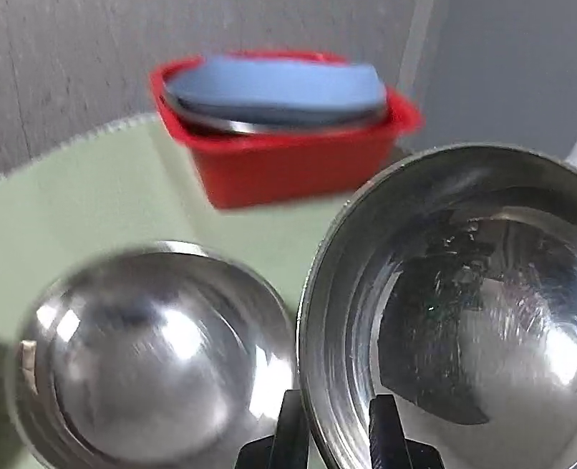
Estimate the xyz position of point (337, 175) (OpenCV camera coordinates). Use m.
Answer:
(0.051, -0.063, 0.466)

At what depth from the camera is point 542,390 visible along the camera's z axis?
168mm

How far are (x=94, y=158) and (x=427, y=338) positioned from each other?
470mm

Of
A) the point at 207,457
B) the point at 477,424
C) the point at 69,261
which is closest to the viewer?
the point at 477,424

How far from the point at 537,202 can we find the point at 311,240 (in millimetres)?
286

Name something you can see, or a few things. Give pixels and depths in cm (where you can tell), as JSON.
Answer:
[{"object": "medium steel bowl", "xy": [154, 366]}, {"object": "red bin", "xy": [291, 151], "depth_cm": 41.6}, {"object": "blue plate", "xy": [276, 90]}]

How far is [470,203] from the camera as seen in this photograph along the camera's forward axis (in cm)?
17.4

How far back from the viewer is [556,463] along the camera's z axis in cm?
15.1

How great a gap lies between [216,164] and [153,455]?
0.255 m

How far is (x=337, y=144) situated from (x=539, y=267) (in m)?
0.277

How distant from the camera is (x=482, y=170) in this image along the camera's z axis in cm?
16.7

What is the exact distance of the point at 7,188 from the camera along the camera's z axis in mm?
453

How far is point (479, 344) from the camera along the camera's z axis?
17.5 centimetres

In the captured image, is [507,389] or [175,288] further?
[175,288]

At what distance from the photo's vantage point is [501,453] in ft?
0.524

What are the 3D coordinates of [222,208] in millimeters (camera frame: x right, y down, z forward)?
(-68, -27, 457)

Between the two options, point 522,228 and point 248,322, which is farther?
point 248,322

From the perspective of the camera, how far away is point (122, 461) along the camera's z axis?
0.245 m
